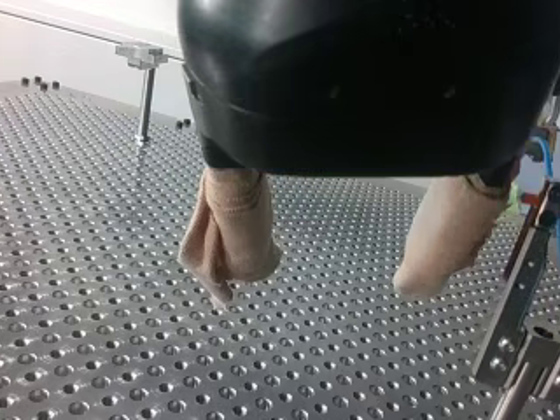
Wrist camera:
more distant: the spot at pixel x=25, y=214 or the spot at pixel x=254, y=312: The spot at pixel x=25, y=214.
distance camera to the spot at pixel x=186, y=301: 36 cm.
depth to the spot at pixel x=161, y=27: 118 cm.
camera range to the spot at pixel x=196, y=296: 37 cm.
